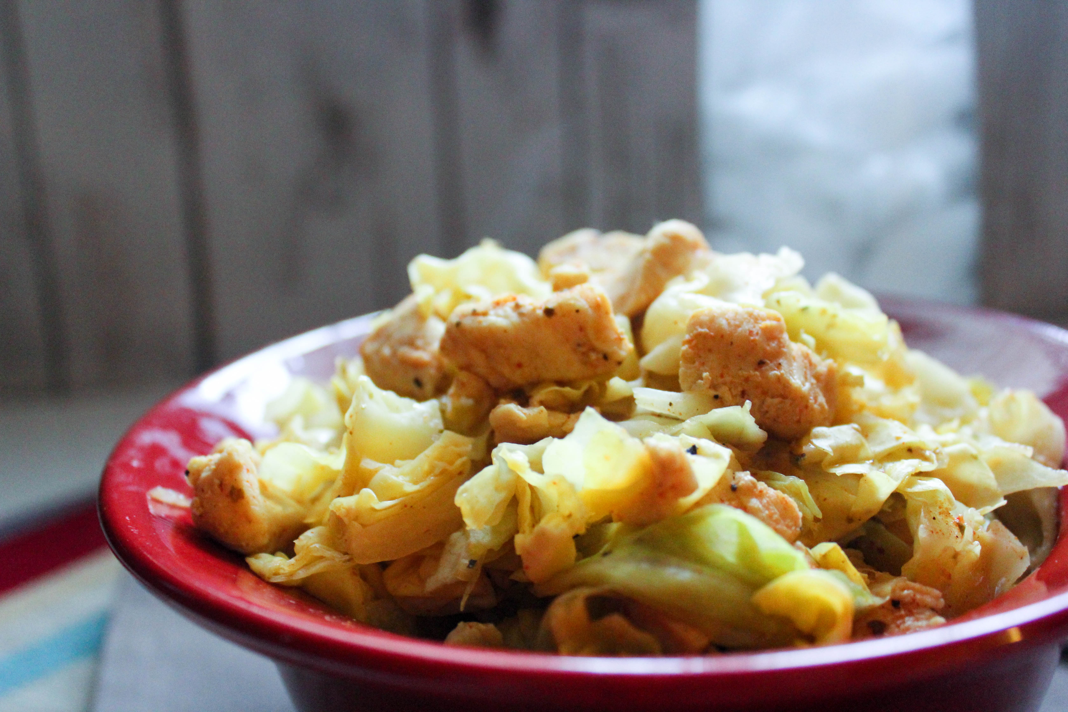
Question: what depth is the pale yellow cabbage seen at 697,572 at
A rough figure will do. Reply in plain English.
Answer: Maybe 25 cm.

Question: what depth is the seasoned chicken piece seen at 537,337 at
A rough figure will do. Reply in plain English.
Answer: Maybe 29 cm.

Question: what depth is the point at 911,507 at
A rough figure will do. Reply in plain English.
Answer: Maybe 28 cm.

